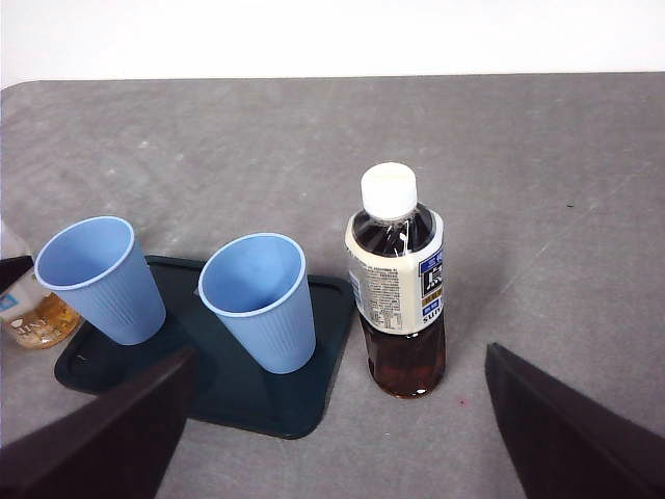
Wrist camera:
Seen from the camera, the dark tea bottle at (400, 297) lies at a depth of 11.3 inches.
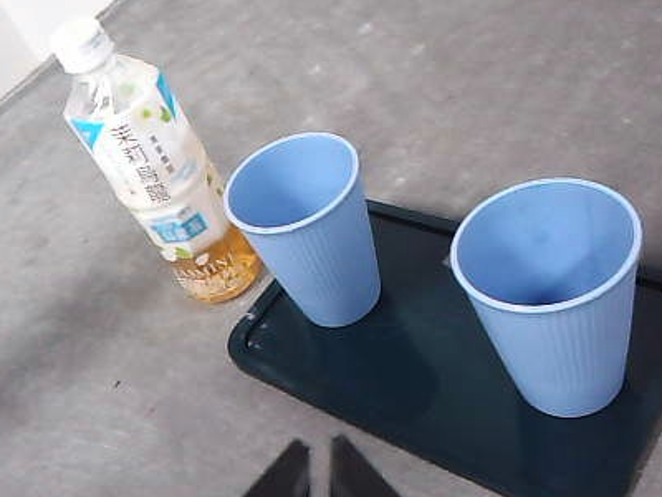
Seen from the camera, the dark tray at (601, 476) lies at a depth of 14.4 inches.
